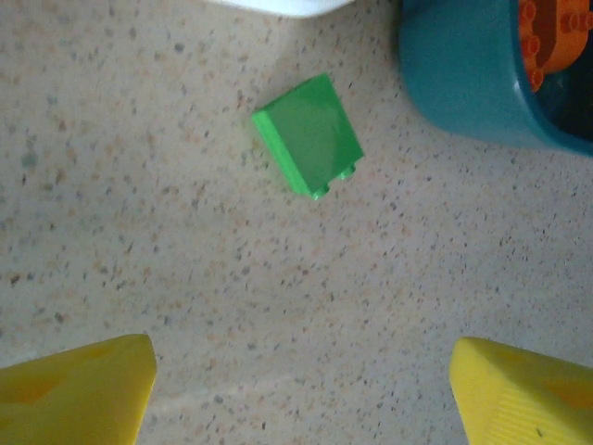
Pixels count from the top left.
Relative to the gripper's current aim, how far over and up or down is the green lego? Roughly 0.001 m right and 0.041 m up.
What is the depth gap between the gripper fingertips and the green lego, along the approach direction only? Approx. 0.075 m.
